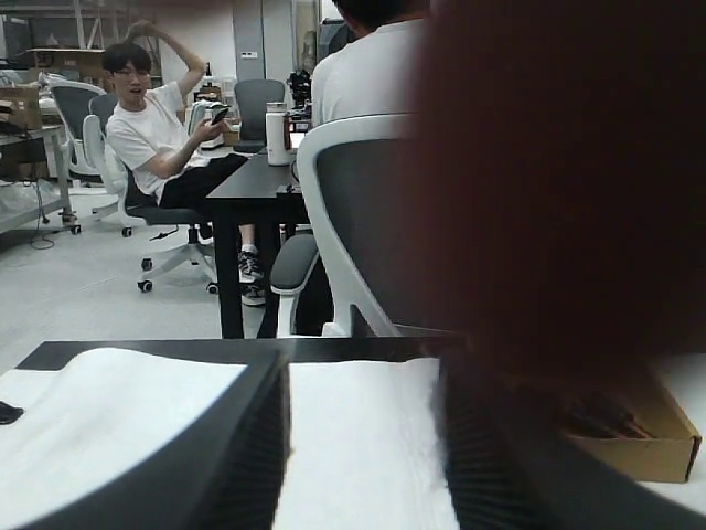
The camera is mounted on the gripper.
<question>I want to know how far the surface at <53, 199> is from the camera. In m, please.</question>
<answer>3.800 metres</answer>
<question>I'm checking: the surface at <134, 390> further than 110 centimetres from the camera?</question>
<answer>nope</answer>
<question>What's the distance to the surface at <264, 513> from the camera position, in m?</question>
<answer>0.098 metres</answer>
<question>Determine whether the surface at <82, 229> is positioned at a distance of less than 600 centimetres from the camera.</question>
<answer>yep</answer>
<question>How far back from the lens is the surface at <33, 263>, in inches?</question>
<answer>120.5 inches</answer>
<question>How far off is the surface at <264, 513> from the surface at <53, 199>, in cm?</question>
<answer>425.0 centimetres</answer>
